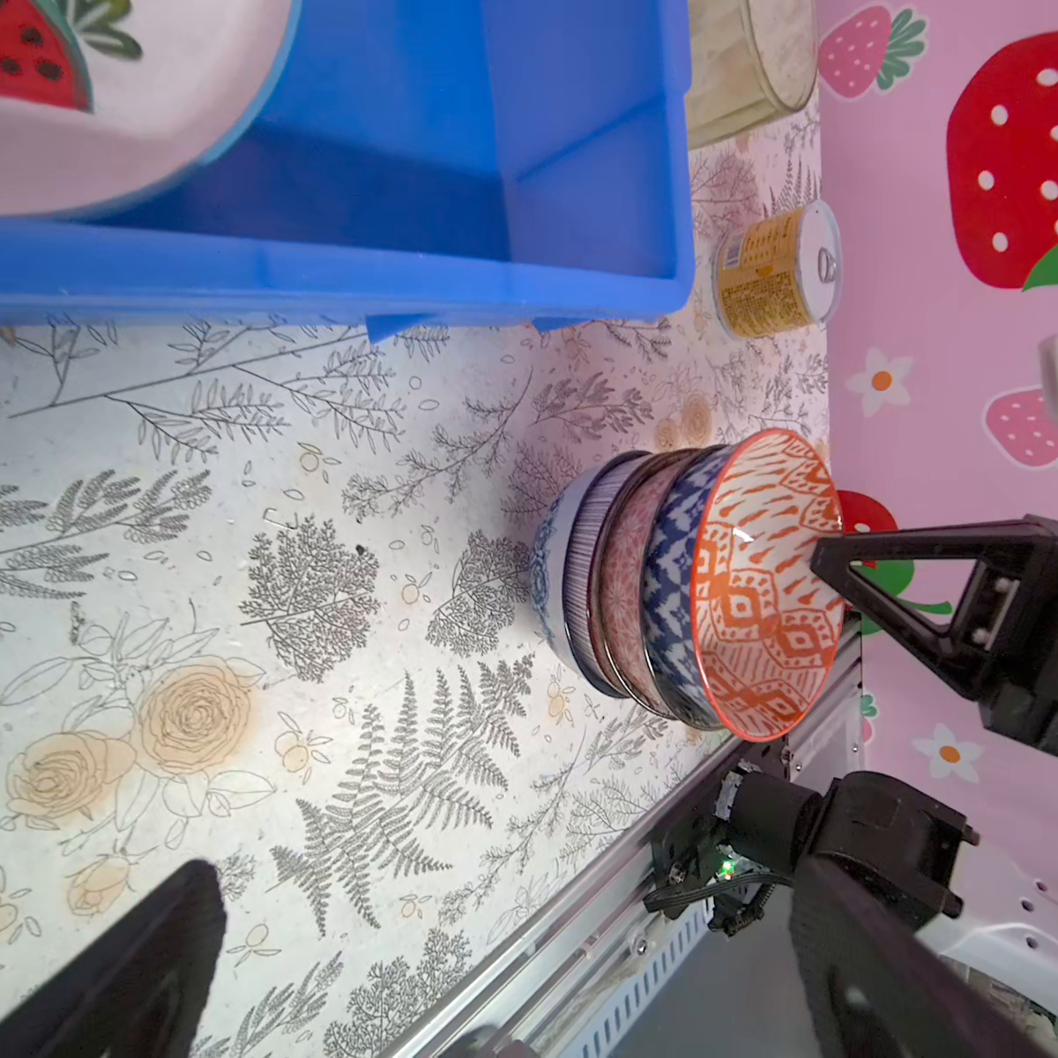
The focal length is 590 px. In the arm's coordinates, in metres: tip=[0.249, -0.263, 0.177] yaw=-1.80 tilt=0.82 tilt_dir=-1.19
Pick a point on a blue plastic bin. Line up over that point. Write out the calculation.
Blue plastic bin: pixel (456, 170)
Going straight down, the gripper lands at: (200, 691)
Offset right in the image ≈ 0.108 m
Offset up in the image ≈ 0.211 m
Image right, in the arm's axes = (cos(yaw), sin(yaw)) = (cos(-1.80), sin(-1.80)) = (-0.227, -0.974)
Image up, in the arm's axes = (-sin(yaw), cos(yaw)) = (0.974, -0.227)
Move = offset right · image right + offset up · image up = 0.108 · (-0.227, -0.974) + 0.211 · (0.974, -0.227) = (0.181, -0.153) m
Goal = tip + move = (0.249, -0.263) + (0.181, -0.153) = (0.430, -0.416) m
Distance to move = √(0.181² + (-0.153)²) = 0.237 m
Lined up already (within 0.02 m)? 0.237 ≥ 0.02, so no
